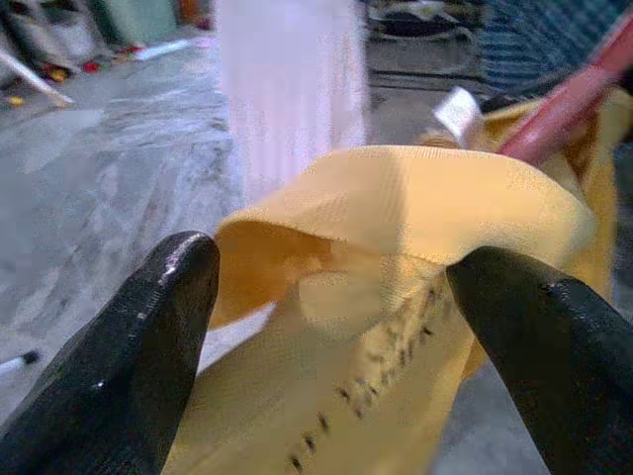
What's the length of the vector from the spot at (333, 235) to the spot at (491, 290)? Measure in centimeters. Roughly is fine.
approx. 4 centimeters
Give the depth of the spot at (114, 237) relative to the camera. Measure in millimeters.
approx. 1179 millimeters
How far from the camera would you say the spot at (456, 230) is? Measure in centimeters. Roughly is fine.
approx. 9 centimeters
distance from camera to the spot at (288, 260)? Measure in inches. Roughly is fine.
approx. 4 inches
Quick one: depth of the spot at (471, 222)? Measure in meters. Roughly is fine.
approx. 0.09 meters
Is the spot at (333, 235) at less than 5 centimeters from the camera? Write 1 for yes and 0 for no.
0
